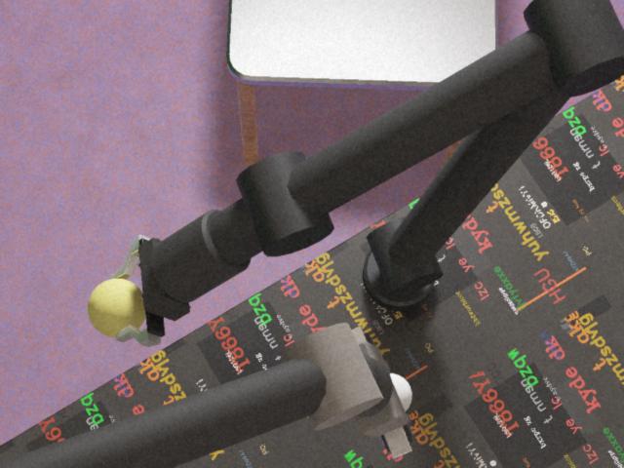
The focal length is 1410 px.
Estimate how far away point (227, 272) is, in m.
1.26
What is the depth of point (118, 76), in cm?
274.3
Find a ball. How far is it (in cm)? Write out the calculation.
Location: (116, 306)
Opposite edges: (89, 317), (141, 297)
Size in pixels = √((141 - 89)² + (317 - 297)²) = 56 px
Actual size ≈ 5.2 cm
Depth = focal length × actual size / size in pixels = 1410 × 5.2 / 56 = 130.9 cm
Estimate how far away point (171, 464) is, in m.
0.95
